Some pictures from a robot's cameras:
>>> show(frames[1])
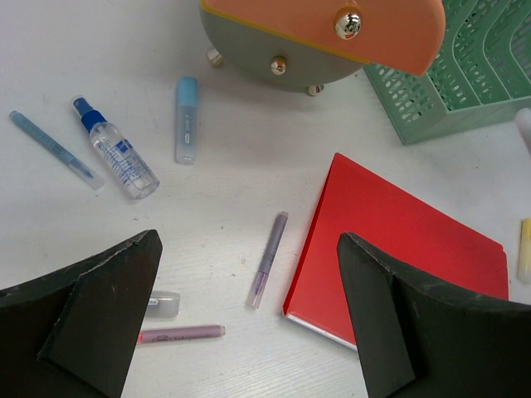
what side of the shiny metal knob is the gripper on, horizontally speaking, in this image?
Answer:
Left.
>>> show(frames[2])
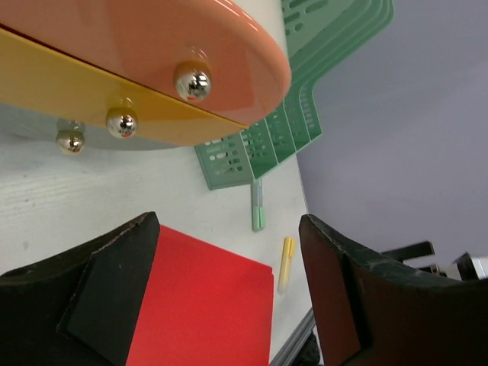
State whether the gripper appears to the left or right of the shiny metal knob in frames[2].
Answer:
Right.
